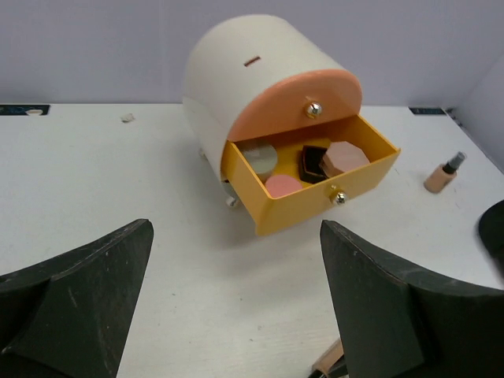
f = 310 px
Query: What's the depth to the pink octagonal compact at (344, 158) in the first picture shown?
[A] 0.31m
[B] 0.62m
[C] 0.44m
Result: [C] 0.44m
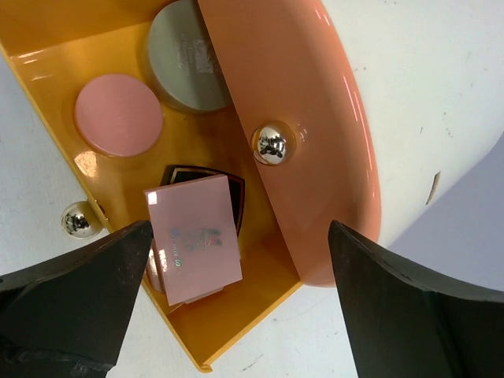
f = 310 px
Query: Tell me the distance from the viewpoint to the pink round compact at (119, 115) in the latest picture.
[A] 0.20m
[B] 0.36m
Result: [A] 0.20m
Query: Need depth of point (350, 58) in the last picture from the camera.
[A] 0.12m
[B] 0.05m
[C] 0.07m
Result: [A] 0.12m
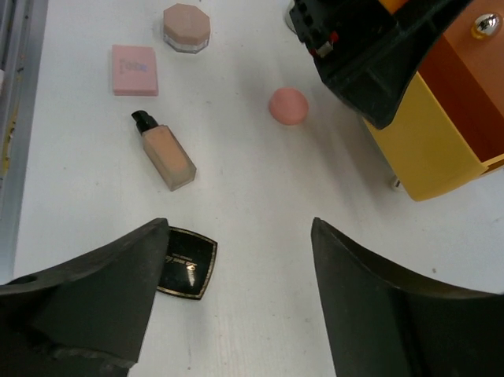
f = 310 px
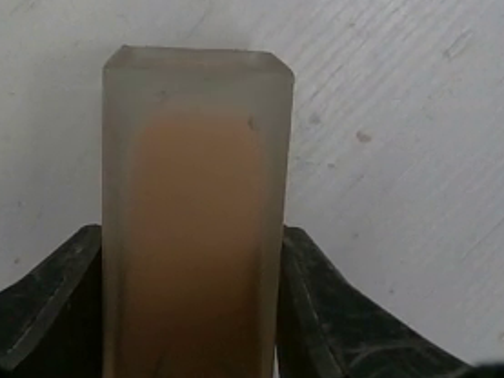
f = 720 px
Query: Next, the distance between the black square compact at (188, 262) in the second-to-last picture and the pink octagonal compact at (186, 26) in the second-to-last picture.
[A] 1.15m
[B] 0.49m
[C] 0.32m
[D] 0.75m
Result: [C] 0.32m
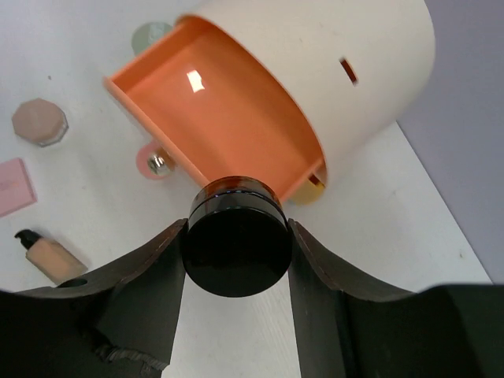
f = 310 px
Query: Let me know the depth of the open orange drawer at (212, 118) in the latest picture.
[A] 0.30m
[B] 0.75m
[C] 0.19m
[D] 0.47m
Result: [A] 0.30m
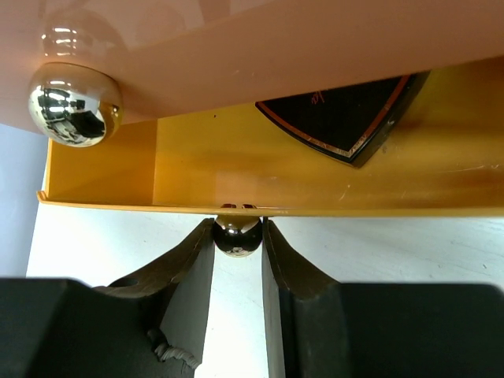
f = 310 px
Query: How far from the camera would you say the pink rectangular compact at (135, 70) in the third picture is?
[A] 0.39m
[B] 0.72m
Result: [A] 0.39m
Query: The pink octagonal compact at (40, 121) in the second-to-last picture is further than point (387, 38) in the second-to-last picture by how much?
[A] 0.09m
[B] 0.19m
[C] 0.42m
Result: [B] 0.19m
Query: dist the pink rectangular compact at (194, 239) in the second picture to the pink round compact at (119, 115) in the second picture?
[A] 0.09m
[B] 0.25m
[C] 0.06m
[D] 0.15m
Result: [A] 0.09m
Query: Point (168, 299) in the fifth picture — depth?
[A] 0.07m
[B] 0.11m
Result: [B] 0.11m
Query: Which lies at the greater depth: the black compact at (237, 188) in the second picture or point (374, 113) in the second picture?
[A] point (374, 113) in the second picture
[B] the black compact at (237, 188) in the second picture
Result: [B] the black compact at (237, 188) in the second picture
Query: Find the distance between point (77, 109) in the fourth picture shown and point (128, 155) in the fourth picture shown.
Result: 0.04m
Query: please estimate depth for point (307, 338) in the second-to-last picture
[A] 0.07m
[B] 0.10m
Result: [B] 0.10m
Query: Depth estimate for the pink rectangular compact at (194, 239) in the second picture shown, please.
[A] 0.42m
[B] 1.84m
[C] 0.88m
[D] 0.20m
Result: [D] 0.20m
